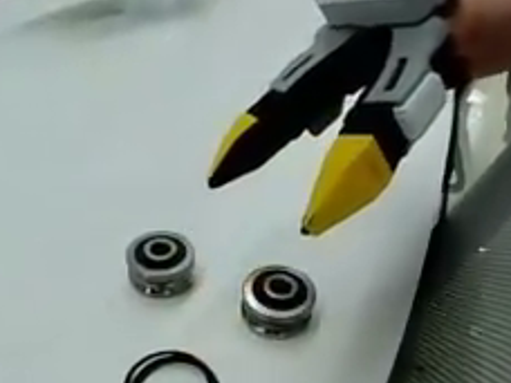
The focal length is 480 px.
Q: Give me the width of the small metal wheel seen at 276,294, please. A rough figure will do.
A: 4 centimetres.
Q: Tell me the distance from the viewpoint to the small metal wheel seen at 276,294.
a) 116 centimetres
b) 70 centimetres
c) 42 centimetres
d) 26 centimetres
A: d
